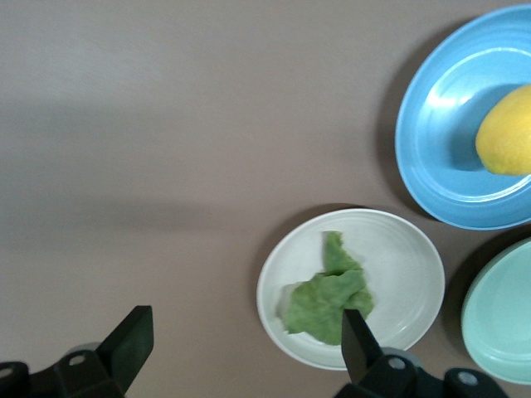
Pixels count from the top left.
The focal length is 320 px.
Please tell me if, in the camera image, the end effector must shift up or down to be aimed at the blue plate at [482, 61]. Up
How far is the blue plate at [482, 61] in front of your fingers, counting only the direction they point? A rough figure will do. ~136 millimeters
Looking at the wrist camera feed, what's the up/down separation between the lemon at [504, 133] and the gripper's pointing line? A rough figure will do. Up: 109 millimeters
